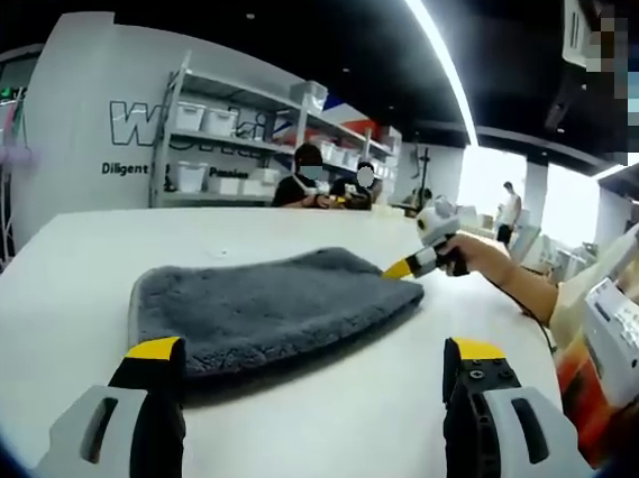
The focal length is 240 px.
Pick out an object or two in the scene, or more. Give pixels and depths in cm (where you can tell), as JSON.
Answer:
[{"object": "white round table", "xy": [74, 249]}, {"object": "dark grey towel", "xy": [275, 303], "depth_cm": 24.2}]

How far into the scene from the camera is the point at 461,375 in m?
0.072

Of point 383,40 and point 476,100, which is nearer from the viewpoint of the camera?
point 383,40

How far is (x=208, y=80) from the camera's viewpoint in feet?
5.396

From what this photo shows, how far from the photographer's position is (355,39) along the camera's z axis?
7.321 feet

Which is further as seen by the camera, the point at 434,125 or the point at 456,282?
the point at 434,125

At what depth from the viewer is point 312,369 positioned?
0.193 metres

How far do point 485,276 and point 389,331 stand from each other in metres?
0.255

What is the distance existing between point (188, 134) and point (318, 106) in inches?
70.61

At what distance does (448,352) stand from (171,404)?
0.129 meters

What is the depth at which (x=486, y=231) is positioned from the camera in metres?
2.874

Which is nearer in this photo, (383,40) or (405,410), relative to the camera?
(405,410)

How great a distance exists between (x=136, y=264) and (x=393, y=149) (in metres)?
5.347

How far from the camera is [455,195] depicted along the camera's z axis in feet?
18.151

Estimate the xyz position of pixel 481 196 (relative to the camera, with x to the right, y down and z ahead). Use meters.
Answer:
(4.184, -1.076, 5.068)

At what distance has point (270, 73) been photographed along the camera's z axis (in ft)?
8.797

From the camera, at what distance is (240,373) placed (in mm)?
171

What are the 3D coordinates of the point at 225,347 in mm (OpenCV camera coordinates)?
(-69, 81, 154)
